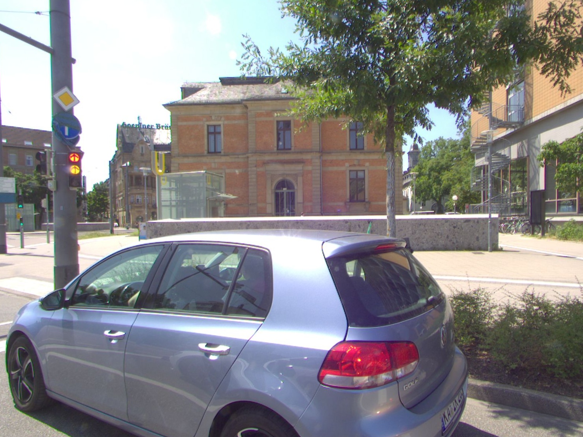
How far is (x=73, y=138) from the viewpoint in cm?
944

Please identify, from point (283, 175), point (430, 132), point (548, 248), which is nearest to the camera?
point (430, 132)

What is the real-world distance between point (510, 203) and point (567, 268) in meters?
20.4

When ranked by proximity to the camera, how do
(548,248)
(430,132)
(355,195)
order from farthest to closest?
(355,195) > (548,248) > (430,132)

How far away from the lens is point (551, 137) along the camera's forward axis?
24.7 m

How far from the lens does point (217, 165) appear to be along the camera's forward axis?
34.1 metres

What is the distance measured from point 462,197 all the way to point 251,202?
70.1ft

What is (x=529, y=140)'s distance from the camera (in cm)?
2750

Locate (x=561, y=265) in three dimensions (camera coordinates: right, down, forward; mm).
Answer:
(7398, 1229, 10273)

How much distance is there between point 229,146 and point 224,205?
4.94m

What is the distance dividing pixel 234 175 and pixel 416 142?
96.8 ft

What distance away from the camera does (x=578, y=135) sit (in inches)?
866

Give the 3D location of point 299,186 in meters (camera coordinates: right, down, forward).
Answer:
(0.69, -2.54, 32.60)

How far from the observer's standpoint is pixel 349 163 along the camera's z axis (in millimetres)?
33047

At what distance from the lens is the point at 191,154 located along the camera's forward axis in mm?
34368

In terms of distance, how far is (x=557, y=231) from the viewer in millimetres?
22892

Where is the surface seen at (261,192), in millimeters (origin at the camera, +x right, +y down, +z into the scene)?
(-2527, -2083, 33025)

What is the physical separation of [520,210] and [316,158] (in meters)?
19.6

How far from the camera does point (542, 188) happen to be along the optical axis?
2574 centimetres

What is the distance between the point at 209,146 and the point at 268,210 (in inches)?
304

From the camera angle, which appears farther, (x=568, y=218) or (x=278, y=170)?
(x=278, y=170)

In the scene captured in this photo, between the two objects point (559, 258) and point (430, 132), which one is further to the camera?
point (559, 258)

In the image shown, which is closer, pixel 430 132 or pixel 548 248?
pixel 430 132
